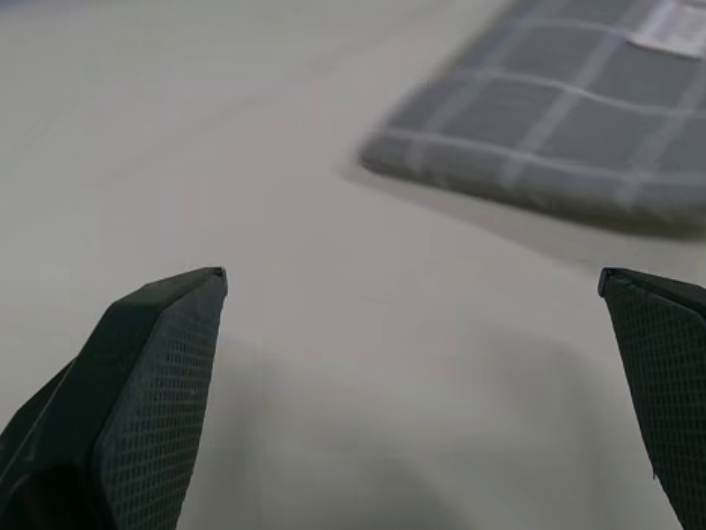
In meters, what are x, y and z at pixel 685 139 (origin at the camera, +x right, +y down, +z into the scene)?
(0.104, -0.039, 0.182)

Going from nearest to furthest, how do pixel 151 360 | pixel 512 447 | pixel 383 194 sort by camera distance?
pixel 151 360, pixel 512 447, pixel 383 194

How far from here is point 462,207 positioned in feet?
0.627

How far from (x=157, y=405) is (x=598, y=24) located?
248 millimetres

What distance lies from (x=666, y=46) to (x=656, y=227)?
0.102 meters

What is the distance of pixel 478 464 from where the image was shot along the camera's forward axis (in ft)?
0.392

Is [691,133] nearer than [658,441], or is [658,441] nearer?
[658,441]

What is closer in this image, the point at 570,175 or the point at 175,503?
the point at 175,503

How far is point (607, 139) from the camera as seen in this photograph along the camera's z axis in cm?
19.0

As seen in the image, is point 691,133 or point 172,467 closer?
point 172,467

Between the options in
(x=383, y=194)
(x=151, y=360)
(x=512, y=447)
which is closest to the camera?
(x=151, y=360)

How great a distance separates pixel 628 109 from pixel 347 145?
0.102m

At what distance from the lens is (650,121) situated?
194 mm

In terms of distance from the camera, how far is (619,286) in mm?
98

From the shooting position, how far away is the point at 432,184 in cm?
20.4

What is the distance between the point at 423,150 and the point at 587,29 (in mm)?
104

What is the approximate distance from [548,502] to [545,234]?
0.085m

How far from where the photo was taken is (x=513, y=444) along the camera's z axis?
0.393ft

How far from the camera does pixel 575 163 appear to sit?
7.20 inches

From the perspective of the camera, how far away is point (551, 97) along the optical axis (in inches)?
8.43

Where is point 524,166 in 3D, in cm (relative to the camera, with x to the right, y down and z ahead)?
(5.4, -3.1, 18.6)

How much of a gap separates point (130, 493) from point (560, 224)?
0.477 feet

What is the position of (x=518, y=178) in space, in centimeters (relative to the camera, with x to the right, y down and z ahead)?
(5.1, -2.7, 18.3)
